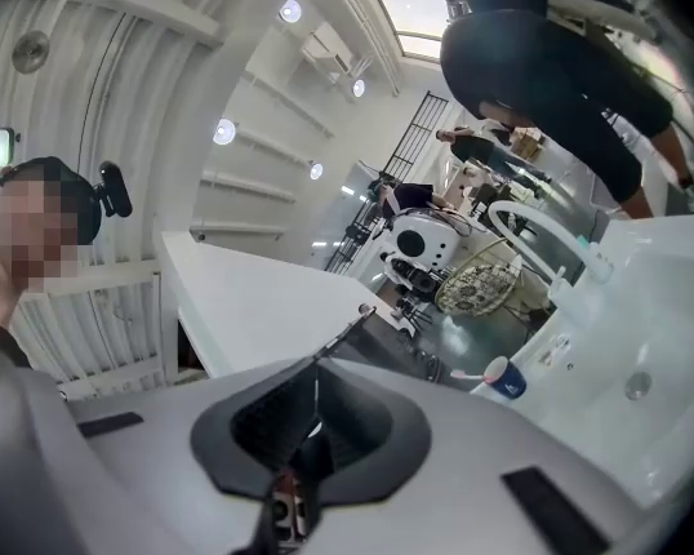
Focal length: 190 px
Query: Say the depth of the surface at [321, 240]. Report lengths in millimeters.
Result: 8101
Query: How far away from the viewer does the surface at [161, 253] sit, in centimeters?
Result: 103.9
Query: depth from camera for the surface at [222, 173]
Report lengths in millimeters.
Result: 4260
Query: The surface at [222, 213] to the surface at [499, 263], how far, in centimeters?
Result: 649.0
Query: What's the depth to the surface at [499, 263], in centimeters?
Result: 72.3
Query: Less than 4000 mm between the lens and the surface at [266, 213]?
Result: No.
